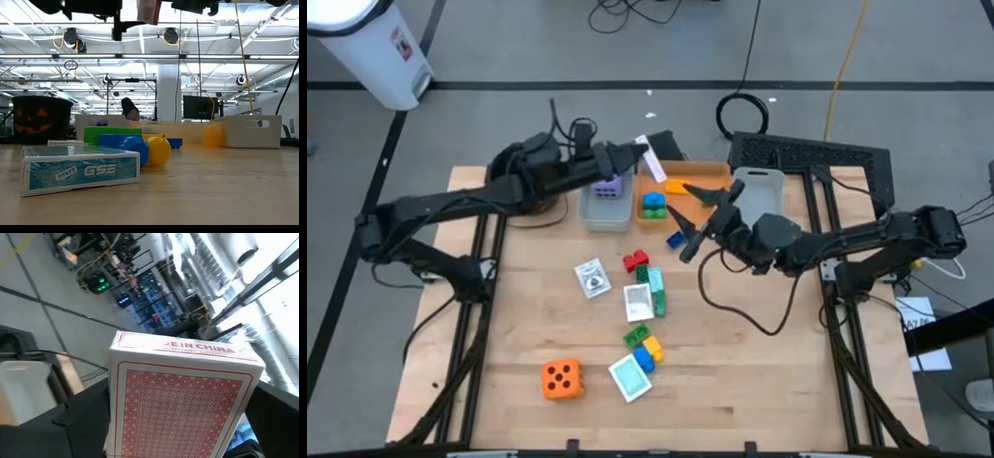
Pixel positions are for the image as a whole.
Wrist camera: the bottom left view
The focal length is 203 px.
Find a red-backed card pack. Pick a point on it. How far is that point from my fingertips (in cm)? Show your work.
Where the fingertips would meet: pixel (177, 383), depth ≈ 11.0 cm
Red-backed card pack: pixel (179, 398), depth ≈ 9.2 cm
Forward = object depth - fingertip depth = 9.2 - 11.0 = -1.8 cm
Right of the fingertips ≈ -0.1 cm
Down from the fingertips ≈ 0.4 cm
Distance = √(forward² + right² + down²) = √((-1.8)² + (-0.1)² + 0.4²) = 1.8 cm
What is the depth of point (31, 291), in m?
2.406
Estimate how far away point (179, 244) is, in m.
5.232
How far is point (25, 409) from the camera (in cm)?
47.3
